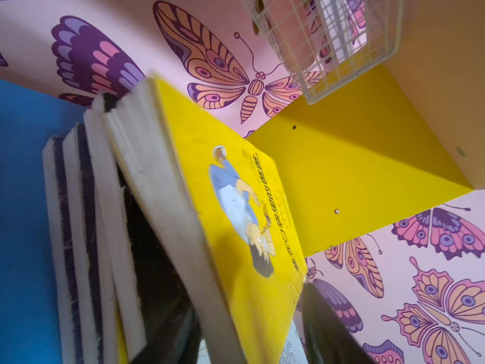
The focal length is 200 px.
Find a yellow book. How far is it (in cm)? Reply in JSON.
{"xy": [206, 185], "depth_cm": 10.2}
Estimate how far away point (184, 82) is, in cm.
34.7
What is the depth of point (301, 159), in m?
0.299
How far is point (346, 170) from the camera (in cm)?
26.5
